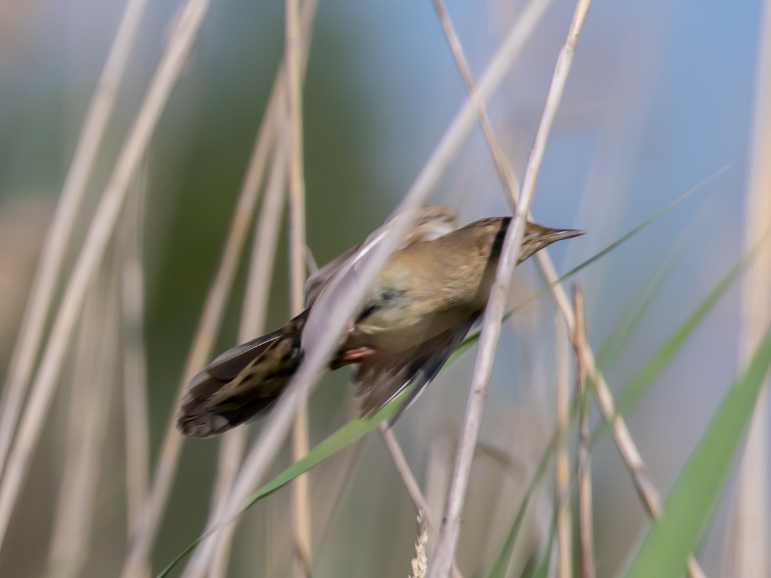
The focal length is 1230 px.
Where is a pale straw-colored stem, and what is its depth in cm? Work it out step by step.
Location: (370, 270)
Opposite edges: (200, 555), (540, 0)
Apparent size = √((540 − 200)² + (555 − 0)²) = 651 px
True size ≈ 16.0 cm
Distance from the camera = focal length × true size / apparent size = 1230 × 16.0 / 651 = 30.2 cm
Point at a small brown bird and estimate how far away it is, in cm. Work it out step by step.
Location: (380, 327)
Opposite edges: (180, 428), (581, 231)
Apparent size = √((581 − 180)² + (428 − 231)²) = 447 px
True size ≈ 14.7 cm
Distance from the camera = focal length × true size / apparent size = 1230 × 14.7 / 447 = 40.4 cm
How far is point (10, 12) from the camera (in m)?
0.43
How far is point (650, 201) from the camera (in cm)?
50.2
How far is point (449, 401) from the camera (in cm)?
47.0
